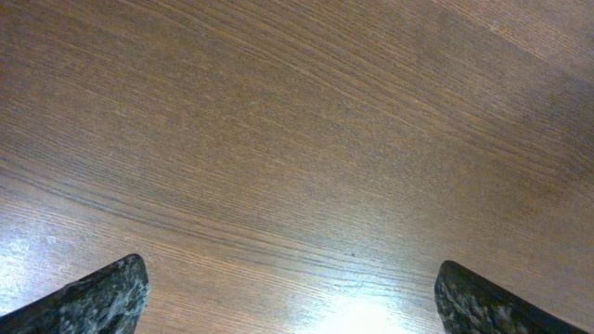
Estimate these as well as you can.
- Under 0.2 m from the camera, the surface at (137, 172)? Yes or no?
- No.
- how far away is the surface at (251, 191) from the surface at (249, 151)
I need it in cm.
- My estimate is 3.5 cm.
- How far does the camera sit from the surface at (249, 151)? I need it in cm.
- 26.0 cm or so.
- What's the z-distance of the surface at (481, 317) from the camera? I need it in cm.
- It's roughly 7.5 cm from the lens.
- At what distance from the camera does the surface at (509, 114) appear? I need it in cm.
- Approximately 29.3 cm.
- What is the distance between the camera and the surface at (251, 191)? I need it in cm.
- Depth: 26.7 cm.
